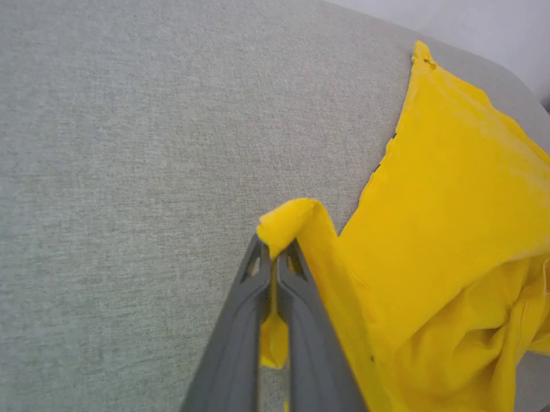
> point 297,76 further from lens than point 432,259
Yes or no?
Yes.
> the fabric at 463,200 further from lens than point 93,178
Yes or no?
Yes.
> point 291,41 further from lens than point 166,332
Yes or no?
Yes.
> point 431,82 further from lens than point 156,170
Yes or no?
Yes.
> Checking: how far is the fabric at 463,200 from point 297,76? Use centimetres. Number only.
15.8
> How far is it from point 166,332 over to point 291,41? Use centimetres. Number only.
23.9
